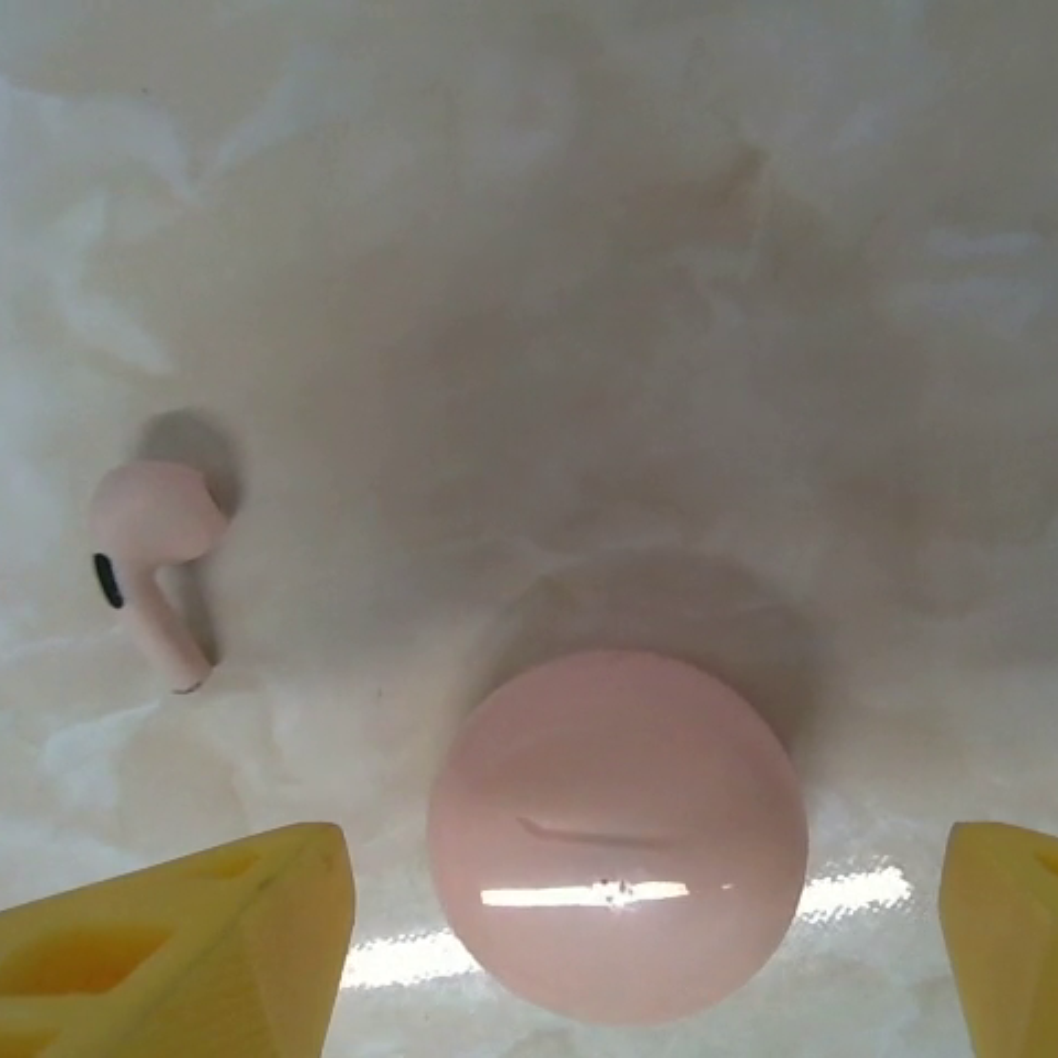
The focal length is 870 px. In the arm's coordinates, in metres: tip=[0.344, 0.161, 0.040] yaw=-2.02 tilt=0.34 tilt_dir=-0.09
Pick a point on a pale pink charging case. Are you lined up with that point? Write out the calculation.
Pale pink charging case: at (620, 827)
Spot straight below the gripper: (657, 822)
Error right in the picture ≈ -0.004 m
Error up in the picture ≈ -0.001 m
Picture right, in the arm's axes = (cos(yaw), sin(yaw)) = (cos(-2.02), sin(-2.02)) = (-0.434, -0.901)
Picture up, in the arm's axes = (-sin(yaw), cos(yaw)) = (0.901, -0.434)
Move = error right × picture right + error up × picture up = -0.004 × (-0.434, -0.901) + (-0.001) × (0.901, -0.434) = (0.001, 0.004) m
Target = tip + move = (0.344, 0.161) + (0.001, 0.004) = (0.345, 0.165) m
Distance to move = √(0.001² + 0.004²) = 0.004 m
Lined up (within 0.02 m)? 0.004 < 0.02, so yes
